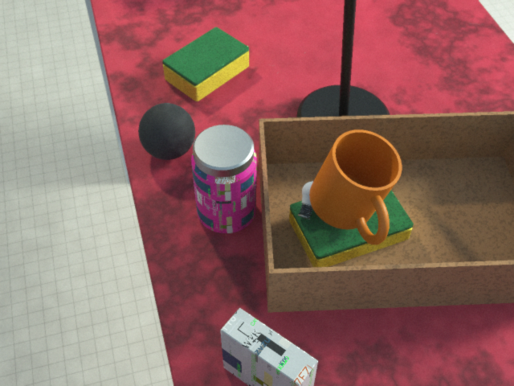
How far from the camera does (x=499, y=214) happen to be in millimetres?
747

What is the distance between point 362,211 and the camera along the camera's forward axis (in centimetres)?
64.6

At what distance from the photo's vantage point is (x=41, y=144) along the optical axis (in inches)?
64.13

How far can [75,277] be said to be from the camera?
1.394 m

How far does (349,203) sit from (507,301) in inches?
7.91

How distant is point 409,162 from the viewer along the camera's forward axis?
2.608 ft

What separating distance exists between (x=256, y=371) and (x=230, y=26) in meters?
0.547

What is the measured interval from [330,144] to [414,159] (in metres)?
0.108

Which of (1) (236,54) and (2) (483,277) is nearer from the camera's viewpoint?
(2) (483,277)

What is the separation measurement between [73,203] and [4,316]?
0.300 metres

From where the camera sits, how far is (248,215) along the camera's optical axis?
718mm

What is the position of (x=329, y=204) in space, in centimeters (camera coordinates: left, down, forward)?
(-7.1, 1.1, 65.2)

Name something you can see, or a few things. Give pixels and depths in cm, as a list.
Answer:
- jar (224, 178): 65.8 cm
- sponge (206, 63): 85.7 cm

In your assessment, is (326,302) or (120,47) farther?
(120,47)

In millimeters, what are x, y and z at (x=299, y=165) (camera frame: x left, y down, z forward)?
(-51, -33, 791)

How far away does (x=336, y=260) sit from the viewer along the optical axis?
697mm

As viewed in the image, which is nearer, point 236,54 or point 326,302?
point 326,302

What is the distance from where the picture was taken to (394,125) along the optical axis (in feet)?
2.461
